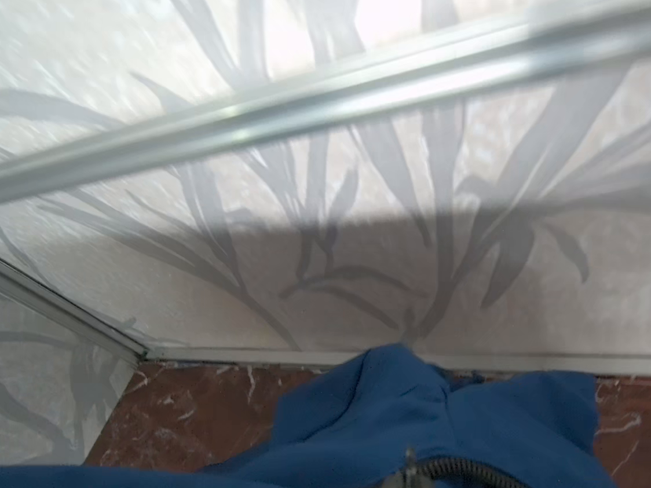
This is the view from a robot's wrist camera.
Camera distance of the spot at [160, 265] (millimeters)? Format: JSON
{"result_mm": 601}
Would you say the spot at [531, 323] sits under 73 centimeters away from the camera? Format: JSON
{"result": true}
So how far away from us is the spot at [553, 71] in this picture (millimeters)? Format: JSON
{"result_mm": 207}
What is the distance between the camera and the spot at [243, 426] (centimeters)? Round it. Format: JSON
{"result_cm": 62}
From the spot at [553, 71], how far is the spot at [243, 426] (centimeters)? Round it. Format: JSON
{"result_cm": 60}
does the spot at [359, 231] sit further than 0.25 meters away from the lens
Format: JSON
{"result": true}
